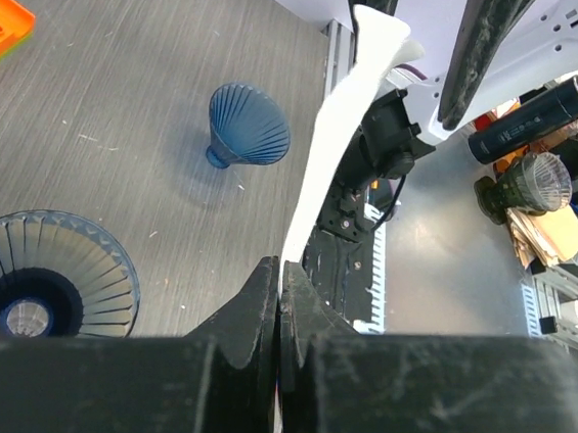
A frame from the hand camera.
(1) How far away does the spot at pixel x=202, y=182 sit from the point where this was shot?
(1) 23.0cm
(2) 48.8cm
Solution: 2
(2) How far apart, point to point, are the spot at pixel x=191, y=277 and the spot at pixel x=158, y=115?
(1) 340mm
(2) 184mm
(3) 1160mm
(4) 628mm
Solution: 2
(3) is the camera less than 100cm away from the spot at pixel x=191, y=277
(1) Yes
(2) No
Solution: 1
